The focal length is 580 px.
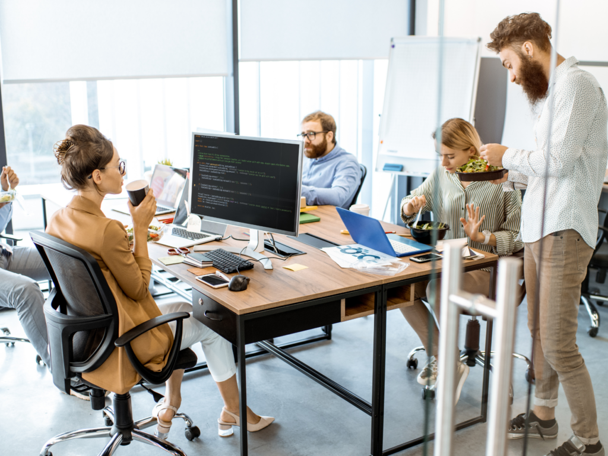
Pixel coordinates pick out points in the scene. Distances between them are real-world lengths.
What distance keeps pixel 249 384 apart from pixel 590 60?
1944 mm

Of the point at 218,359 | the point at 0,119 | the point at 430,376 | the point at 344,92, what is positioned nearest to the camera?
the point at 430,376

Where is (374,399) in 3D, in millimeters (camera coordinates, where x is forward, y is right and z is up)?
(2023, 249, -603)

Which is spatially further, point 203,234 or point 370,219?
point 203,234

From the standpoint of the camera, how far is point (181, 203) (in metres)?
2.71

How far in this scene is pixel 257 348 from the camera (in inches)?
115

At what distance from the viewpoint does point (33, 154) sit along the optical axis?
175 inches

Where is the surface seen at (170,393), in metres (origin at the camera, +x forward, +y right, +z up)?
(2.15, -0.50, -0.62)

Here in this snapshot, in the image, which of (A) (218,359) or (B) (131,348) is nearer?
(B) (131,348)

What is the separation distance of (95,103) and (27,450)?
2.57 meters

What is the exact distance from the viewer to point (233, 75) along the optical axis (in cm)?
407

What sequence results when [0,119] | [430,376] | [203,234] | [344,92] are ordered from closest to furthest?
[430,376] → [203,234] → [0,119] → [344,92]

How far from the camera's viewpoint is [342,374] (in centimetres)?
267

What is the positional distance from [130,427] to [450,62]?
1.49 meters

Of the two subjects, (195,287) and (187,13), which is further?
(187,13)

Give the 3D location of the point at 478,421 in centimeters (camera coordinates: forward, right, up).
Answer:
(91, 28, -31)

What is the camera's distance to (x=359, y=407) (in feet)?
7.09

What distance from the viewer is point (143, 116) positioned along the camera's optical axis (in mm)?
4055

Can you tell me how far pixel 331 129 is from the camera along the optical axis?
342 centimetres

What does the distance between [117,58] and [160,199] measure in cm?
118

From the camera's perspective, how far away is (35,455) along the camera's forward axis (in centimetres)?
205

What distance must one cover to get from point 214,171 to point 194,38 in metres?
1.95

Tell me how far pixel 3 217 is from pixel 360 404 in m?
1.91
